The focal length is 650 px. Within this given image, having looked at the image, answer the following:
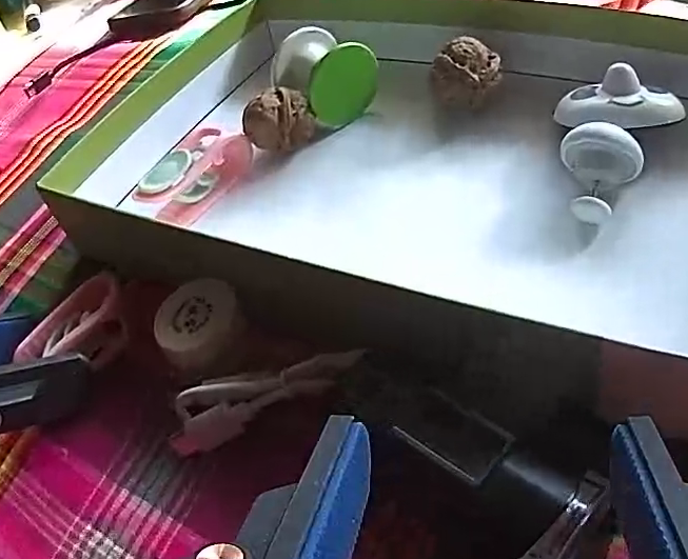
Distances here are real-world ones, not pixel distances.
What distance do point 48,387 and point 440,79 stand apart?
0.167 meters

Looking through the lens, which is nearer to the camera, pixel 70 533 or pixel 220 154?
pixel 70 533

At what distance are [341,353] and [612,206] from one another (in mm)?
96

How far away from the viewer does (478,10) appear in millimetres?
238

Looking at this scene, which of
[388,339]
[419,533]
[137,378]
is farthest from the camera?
[137,378]

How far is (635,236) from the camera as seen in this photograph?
0.588 ft

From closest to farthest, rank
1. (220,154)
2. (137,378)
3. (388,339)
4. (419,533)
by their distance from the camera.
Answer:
(419,533) < (388,339) < (137,378) < (220,154)

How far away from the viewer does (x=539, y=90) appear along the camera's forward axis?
23.9cm

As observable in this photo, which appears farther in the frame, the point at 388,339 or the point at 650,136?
the point at 650,136

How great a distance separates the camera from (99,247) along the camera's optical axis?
22.7cm

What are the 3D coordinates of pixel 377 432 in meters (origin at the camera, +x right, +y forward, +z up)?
(0.007, 0.143, -0.034)

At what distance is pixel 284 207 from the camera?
0.752 ft

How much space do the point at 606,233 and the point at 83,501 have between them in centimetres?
17.5

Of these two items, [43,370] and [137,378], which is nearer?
[43,370]

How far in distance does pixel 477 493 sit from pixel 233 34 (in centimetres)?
24.0

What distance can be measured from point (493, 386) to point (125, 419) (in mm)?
110

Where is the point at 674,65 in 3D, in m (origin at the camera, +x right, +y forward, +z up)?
(0.119, 0.208, 0.080)

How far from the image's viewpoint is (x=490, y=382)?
152 millimetres

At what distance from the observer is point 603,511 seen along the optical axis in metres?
0.128

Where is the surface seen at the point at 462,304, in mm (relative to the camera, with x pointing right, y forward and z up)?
(25, 136, -5)

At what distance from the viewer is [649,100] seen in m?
0.187

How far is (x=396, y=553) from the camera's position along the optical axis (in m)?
0.140

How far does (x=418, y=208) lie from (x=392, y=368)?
2.49 inches
